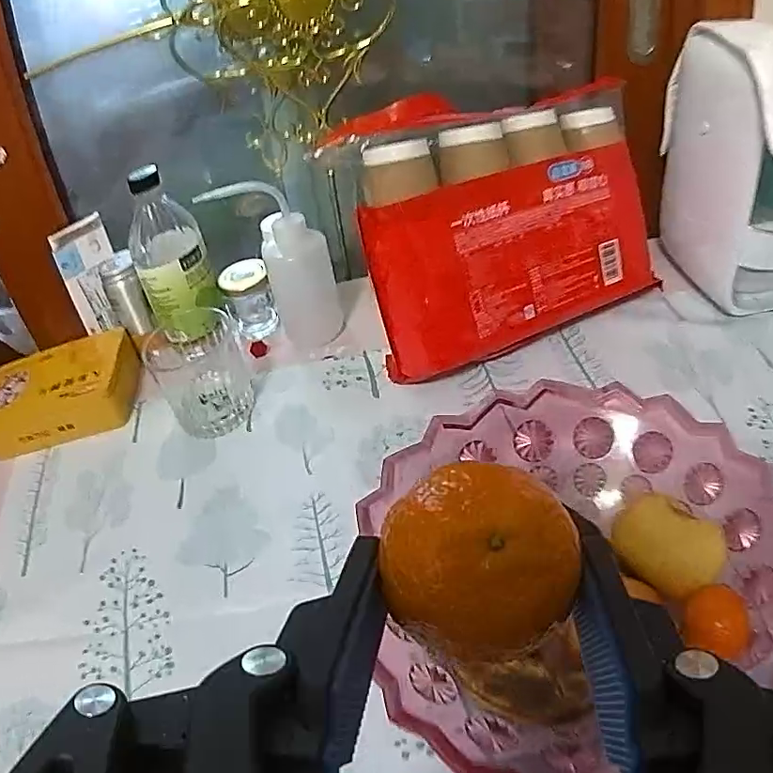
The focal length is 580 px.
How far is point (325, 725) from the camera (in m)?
0.07
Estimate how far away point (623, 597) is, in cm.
9.4
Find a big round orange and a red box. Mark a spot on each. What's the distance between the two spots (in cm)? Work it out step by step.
Big round orange: pixel (476, 549), depth ≈ 9.5 cm
Red box: pixel (476, 270), depth ≈ 46.2 cm
Offset across the image ≈ 13.7 cm
Depth offset = 46.2 - 9.5 = 36.7 cm
Total distance = √(offset across the image² + depth offset²) = √(13.7² + 36.7²) = 39.2 cm
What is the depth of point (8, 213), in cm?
45.8
